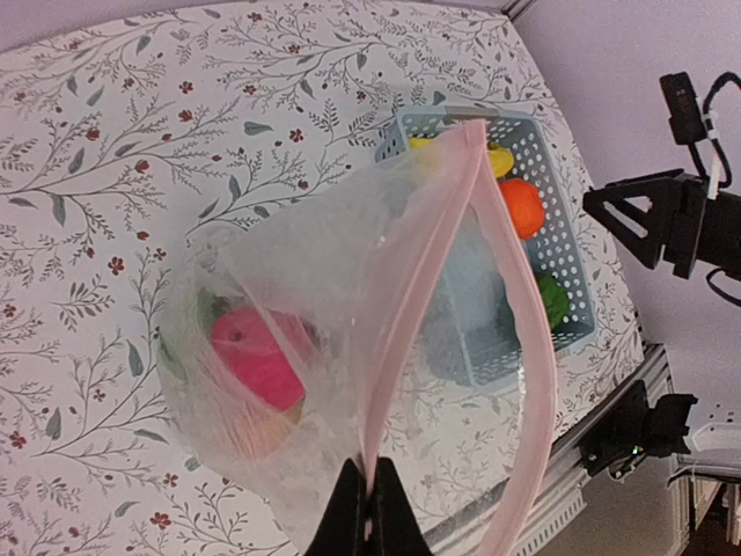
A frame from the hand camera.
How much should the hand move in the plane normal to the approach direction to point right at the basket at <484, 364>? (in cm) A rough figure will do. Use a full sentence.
To line the gripper up with the basket at <484, 364> in its own frame, it should move 14 centimeters to the right and 20 centimeters down.
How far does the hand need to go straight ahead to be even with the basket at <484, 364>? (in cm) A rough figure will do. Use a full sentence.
Projected onto the approach axis, the distance from the fingertips to the basket at <484, 364> comes to 29 centimeters.
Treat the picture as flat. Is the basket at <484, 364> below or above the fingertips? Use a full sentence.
In the picture, the basket at <484, 364> is above the fingertips.
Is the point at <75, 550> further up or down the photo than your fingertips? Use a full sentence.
The point at <75, 550> is further down in the photo.
